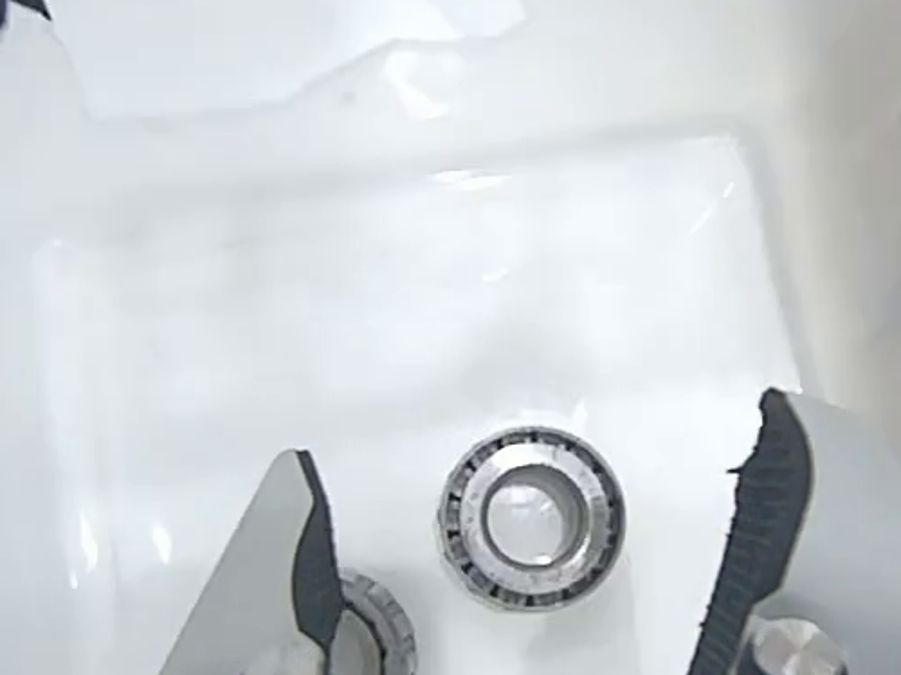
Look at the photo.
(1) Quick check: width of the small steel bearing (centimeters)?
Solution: About 3.7 cm, judging by the image.
